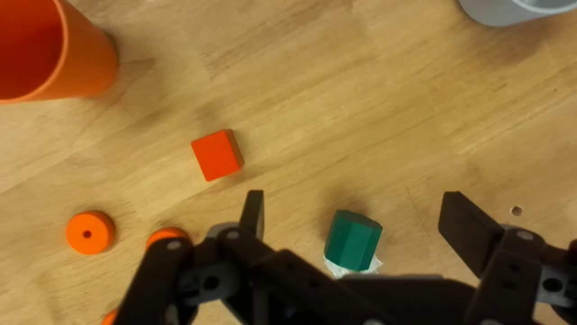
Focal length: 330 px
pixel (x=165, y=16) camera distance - 26.5 cm
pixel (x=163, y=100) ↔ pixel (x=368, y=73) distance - 17.1 cm
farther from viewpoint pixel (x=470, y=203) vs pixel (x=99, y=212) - Pixel (x=99, y=212)
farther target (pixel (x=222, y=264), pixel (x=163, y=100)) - Pixel (x=163, y=100)
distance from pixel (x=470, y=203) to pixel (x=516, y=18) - 18.2 cm
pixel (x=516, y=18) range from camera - 24.1 cm
